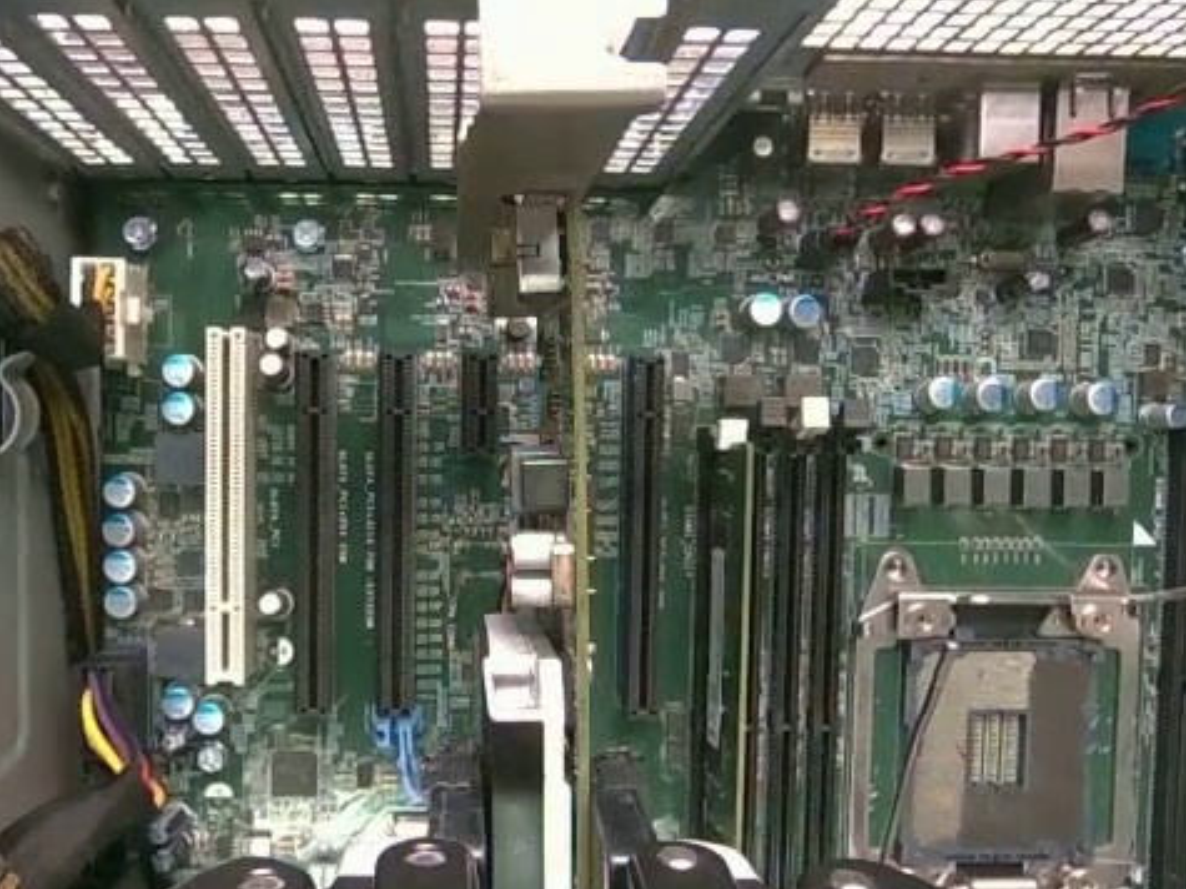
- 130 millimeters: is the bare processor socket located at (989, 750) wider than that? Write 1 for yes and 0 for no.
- 0
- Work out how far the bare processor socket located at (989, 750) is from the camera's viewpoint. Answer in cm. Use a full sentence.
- The distance from the camera to the bare processor socket located at (989, 750) is 25.4 centimeters.
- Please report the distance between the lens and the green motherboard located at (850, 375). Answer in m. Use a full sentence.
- The green motherboard located at (850, 375) appears at a camera distance of 0.249 meters.
